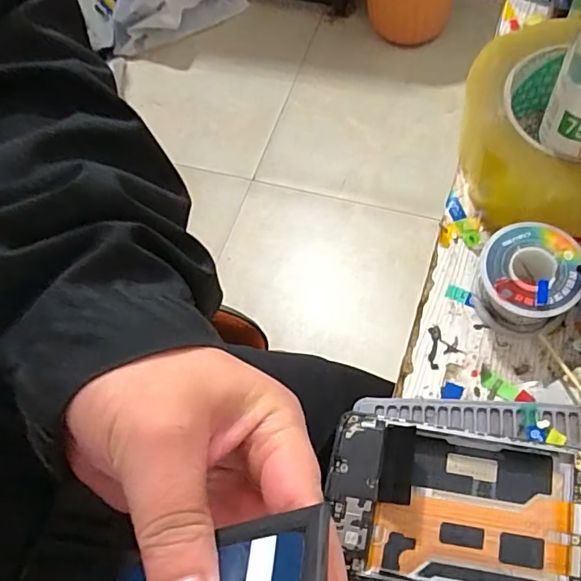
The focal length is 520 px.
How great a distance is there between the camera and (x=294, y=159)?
1.330 meters

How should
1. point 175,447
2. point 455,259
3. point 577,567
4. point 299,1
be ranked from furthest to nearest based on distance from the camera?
point 299,1, point 455,259, point 577,567, point 175,447

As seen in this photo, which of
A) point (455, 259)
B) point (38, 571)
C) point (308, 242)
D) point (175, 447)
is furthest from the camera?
point (308, 242)

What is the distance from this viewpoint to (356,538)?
219 mm

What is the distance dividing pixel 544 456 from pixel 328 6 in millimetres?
1520

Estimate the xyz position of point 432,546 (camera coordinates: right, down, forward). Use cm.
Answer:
(6.4, 11.6, 21.5)

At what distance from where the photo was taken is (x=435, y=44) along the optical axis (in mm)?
1436

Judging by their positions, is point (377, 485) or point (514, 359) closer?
point (377, 485)

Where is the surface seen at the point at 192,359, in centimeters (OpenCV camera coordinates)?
(-3.3, 2.5, 18.8)

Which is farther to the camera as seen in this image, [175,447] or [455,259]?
[455,259]

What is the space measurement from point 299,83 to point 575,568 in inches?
54.98

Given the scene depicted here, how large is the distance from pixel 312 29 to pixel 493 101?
135.1 centimetres

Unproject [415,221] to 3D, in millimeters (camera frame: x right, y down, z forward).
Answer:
(292, -153, 1187)

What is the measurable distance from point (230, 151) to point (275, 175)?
0.152 meters

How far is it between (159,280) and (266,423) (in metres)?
0.072

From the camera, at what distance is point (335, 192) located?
124.9 cm

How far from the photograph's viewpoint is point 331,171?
4.270 ft

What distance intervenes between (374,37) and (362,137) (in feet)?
1.092

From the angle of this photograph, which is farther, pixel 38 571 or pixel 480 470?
pixel 38 571

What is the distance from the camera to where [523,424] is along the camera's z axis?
24.0 cm

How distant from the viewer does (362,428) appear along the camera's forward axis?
24.3cm

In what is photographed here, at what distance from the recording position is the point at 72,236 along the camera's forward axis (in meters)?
0.209

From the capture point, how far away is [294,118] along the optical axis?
4.542 feet
